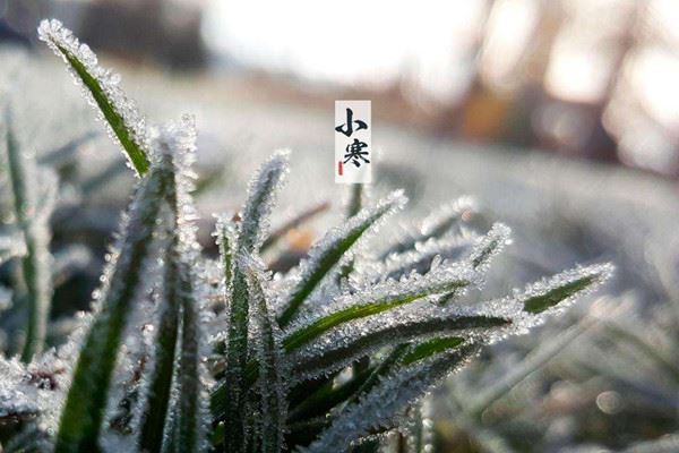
Estimate the distance between the camera and the green grass blade at 165,331. (Unit: cm) No need to be exact. Reply in plain English.
Answer:
The z-distance from the camera to the green grass blade at 165,331 is 17 centimeters.
Camera distance of the grass blade at 241,296 in cm? No need to be exact. Reply in plain English.
Answer:
The depth of the grass blade at 241,296 is 19 centimeters.
checking depth order, the spot at pixel 354,333 or the spot at pixel 26,207 nearer the camera? Reply in plain English.
Answer:
For the spot at pixel 354,333 versus the spot at pixel 26,207, closer to the camera is the spot at pixel 354,333.
From where this photo was taken, how far away is the spot at pixel 449,318 in cm? No need to be exact. Reply in plain English.
Answer:
From the lens, the spot at pixel 449,318 is about 18 centimeters away.
What is the direct line distance between the green grass blade at 165,331 and the grass blade at 241,296 in cm? No need to be exact. Reply in plain English.
Answer:
Taking depth into account, the green grass blade at 165,331 and the grass blade at 241,296 are 2 centimeters apart.
The spot at pixel 165,201 — depth in cm? No need to be exact. Reply in plain English.
Answer:
The distance between the lens and the spot at pixel 165,201 is 17 centimeters.
Tell me the distance between the spot at pixel 449,318 and the spot at pixel 165,201. (Unit: cm) No need to be exact. Reply in plain English.
Answer:
The Euclidean distance from the spot at pixel 449,318 to the spot at pixel 165,201 measures 4 centimeters.
